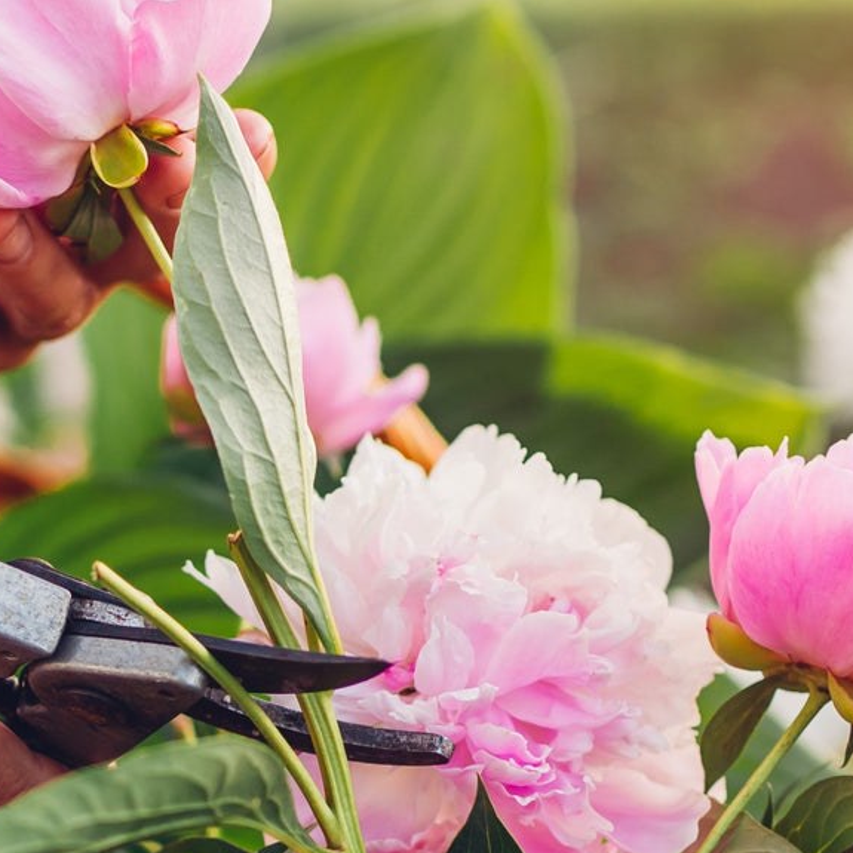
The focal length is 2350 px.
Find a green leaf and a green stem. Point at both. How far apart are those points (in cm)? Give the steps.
Green leaf: at (246, 352), depth: about 43.6 cm
Green stem: at (336, 792), depth: about 44.2 cm
Gap in the image plane: about 8.4 cm
Depth gap = 44.2 - 43.6 = 0.6 cm
Total distance = sqrt(gap in the image plane^2 + depth gap^2) = sqrt(8.4^2 + 0.6^2) = 8.4 cm
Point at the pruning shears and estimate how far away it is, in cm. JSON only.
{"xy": [71, 650], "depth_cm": 46.6}
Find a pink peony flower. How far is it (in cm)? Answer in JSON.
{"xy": [509, 657], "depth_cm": 45.4}
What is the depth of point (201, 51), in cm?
45.5
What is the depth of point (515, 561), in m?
0.463
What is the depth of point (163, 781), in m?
0.390
